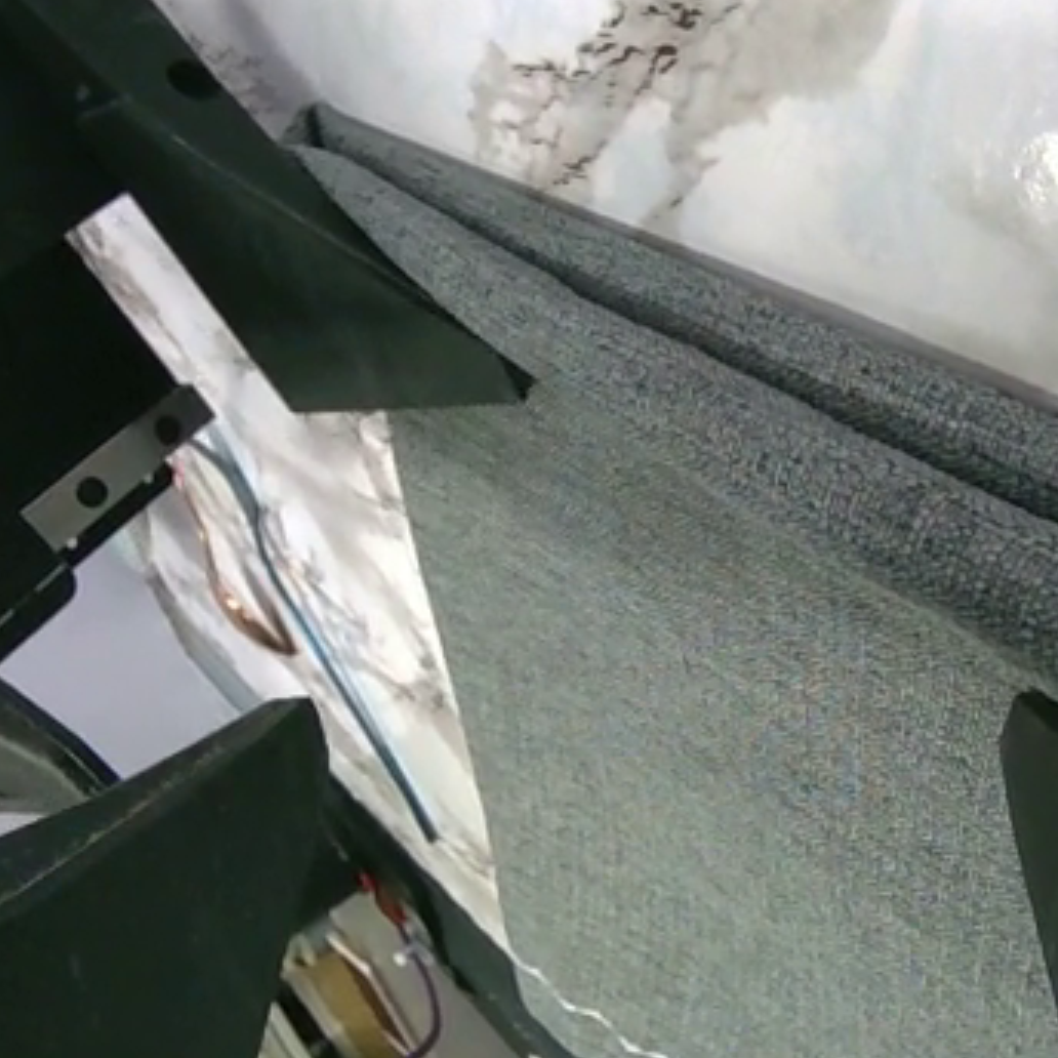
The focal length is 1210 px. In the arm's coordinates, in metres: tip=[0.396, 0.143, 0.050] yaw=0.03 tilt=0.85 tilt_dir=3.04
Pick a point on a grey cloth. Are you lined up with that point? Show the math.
Grey cloth: at (751, 573)
Where the gripper would land if lowered straight down: (857, 588)
Error right in the image: about -0.021 m
Error up in the image: about -0.012 m
Image right, in the arm's axes = (cos(yaw), sin(yaw)) = (cos(0.03), sin(0.03)) = (1.000, 0.030)
Image up, in the arm's axes = (-sin(yaw), cos(yaw)) = (-0.030, 1.000)
Move = error right * image right + error up * image up = -0.021 * (1.000, 0.030) + (-0.012) * (-0.030, 1.000) = (-0.021, -0.013) m
New position = tip + move = (0.396, 0.143) + (-0.021, -0.013) = (0.375, 0.130) m
Distance to move = sqrt((-0.021)^2 + (-0.013)^2) = 0.025 m
Lined up (within 0.02 m)? 0.025 >= 0.02, so no
